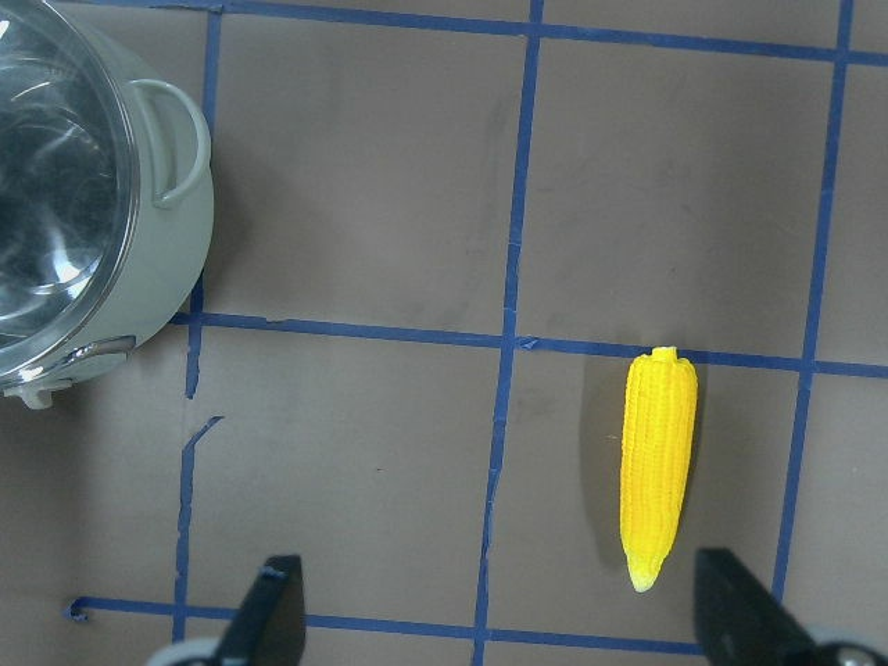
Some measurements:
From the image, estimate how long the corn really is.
7.2 in

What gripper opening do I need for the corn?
1.9 in

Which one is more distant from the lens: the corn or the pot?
the corn

